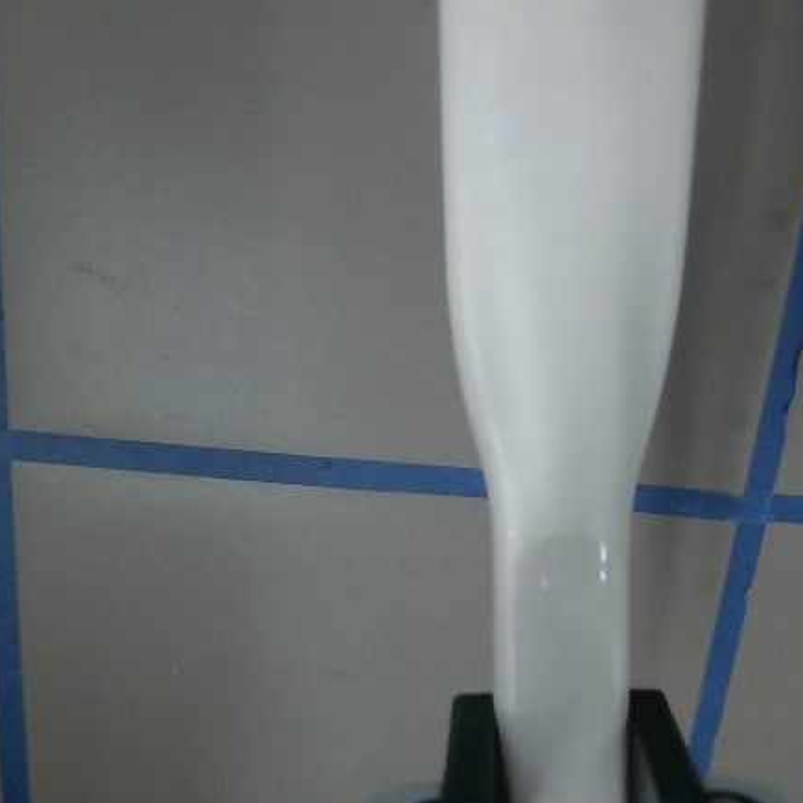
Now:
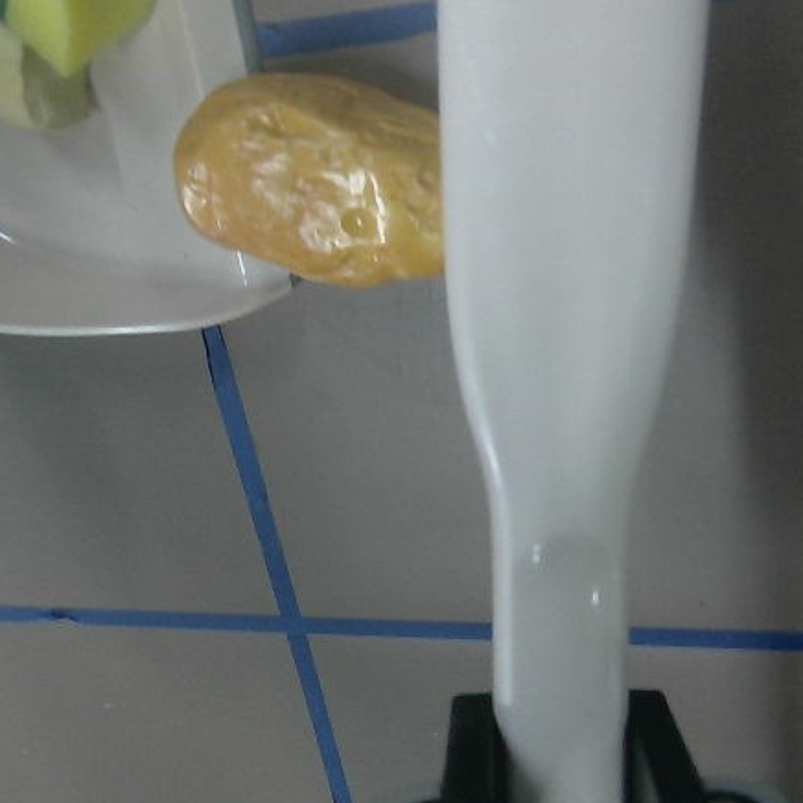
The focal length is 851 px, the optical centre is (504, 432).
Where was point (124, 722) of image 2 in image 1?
out of view
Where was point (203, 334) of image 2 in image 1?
out of view
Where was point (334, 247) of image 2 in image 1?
out of view
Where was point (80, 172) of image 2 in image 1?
out of view
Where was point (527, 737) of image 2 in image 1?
moved
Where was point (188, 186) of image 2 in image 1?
out of view
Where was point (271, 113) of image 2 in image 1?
out of view
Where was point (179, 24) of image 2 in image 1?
out of view
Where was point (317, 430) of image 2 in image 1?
out of view
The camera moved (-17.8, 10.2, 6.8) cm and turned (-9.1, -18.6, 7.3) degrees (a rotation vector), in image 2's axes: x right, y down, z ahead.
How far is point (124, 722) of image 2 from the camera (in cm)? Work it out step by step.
Match in image 1: out of view, so can't triangulate
Depth by eye ≈ 43.3 cm
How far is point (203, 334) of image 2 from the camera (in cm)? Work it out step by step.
Match in image 1: out of view, so can't triangulate
Depth by eye ≈ 32.4 cm
